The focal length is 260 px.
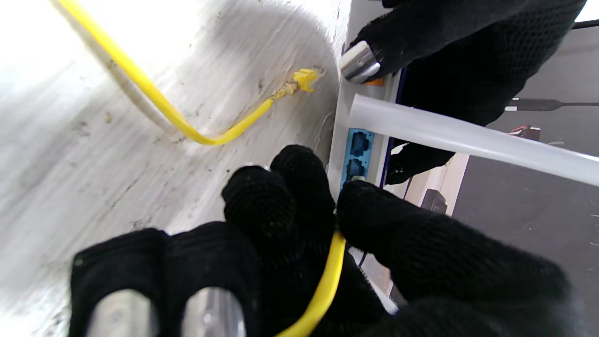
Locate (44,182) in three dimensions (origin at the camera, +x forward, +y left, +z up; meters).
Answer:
(0.087, 0.087, -0.004)

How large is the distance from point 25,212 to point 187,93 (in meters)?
0.076

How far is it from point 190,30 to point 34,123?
0.073 meters

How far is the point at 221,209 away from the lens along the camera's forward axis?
152 mm

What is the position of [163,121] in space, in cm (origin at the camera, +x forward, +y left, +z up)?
(11.7, 6.1, 2.2)

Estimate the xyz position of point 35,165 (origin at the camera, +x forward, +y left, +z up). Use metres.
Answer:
(0.084, 0.087, 0.001)

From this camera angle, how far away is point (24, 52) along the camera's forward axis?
0.078 m

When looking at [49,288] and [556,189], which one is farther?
[556,189]

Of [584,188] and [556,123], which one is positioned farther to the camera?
[556,123]

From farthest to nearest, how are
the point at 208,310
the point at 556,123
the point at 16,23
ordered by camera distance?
the point at 556,123 → the point at 16,23 → the point at 208,310

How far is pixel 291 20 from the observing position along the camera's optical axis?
17.8 cm

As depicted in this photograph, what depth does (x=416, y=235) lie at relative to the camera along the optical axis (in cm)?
6.8

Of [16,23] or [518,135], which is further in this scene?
[518,135]

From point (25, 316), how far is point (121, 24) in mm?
112

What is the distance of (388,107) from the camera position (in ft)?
0.389

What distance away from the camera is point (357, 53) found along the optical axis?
4.21 inches

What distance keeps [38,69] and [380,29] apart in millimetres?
123

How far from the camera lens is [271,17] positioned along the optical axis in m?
0.162

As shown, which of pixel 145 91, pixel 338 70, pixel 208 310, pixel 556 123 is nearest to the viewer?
pixel 208 310

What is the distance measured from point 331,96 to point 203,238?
203mm

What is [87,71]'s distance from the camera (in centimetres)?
9.2

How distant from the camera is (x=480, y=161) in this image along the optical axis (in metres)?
0.582

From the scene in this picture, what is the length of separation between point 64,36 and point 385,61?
0.386 feet
